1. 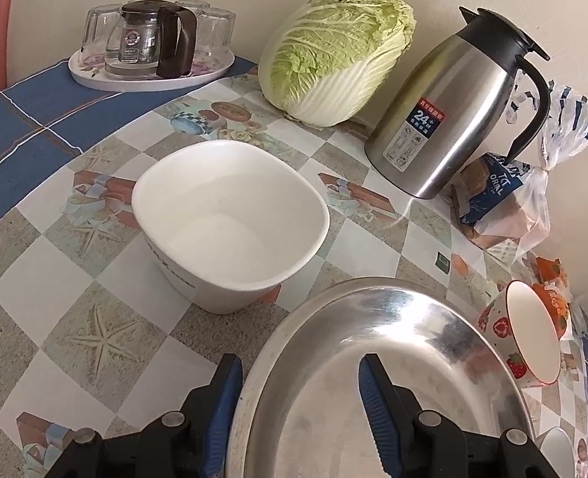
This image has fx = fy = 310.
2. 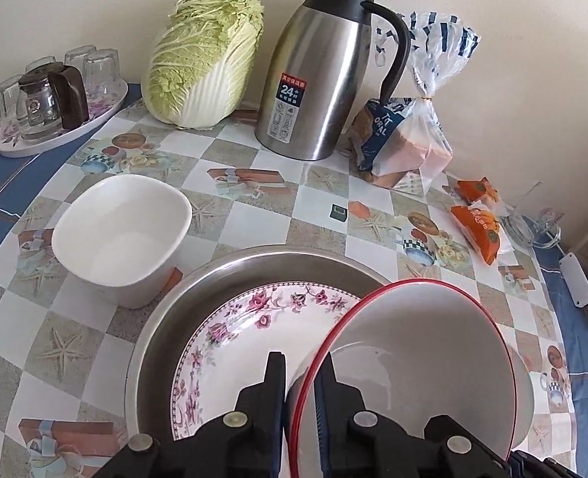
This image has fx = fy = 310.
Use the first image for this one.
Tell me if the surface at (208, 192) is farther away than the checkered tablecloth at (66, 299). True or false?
True.
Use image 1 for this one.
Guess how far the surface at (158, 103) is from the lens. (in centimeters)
Roughly 32.1 cm.
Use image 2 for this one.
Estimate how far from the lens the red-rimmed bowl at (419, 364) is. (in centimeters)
Roughly 14.5 cm.
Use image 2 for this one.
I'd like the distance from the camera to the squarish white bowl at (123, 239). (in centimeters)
Roughly 26.8 cm.
